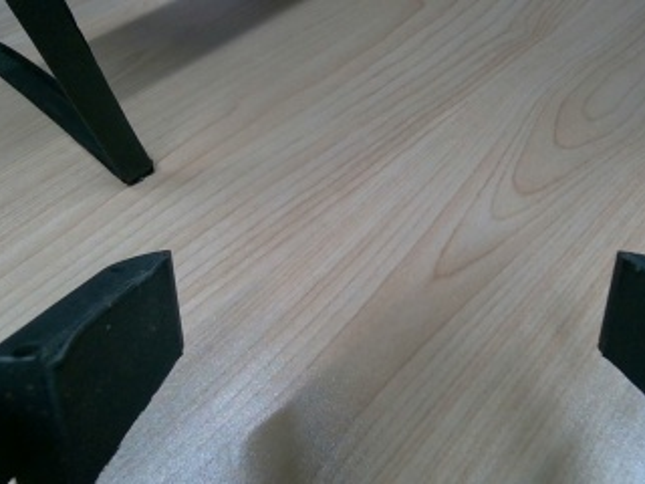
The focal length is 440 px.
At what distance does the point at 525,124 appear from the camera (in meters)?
0.221

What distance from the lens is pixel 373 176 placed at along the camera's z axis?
0.211 m

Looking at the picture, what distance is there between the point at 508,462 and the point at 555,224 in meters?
0.099

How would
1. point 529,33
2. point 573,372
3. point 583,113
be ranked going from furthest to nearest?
point 529,33
point 583,113
point 573,372

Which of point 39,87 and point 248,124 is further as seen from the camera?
point 39,87

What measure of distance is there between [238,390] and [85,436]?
0.090 m

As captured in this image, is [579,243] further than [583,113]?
No

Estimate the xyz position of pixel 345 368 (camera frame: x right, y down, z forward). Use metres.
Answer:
(0.008, 0.044, 0.153)

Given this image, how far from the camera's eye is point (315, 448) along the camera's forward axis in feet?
0.451

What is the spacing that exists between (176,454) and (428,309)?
0.099m

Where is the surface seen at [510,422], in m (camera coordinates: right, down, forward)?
(0.059, 0.057, 0.134)

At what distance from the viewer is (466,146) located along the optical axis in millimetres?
216

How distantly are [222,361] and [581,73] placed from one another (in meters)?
0.247

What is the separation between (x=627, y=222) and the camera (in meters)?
0.175

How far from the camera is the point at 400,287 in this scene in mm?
170

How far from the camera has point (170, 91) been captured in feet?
0.920

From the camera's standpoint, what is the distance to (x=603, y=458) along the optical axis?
12.4 cm

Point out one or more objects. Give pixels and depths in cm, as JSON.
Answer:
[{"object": "wooden table", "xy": [402, 202], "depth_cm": 19.8}]
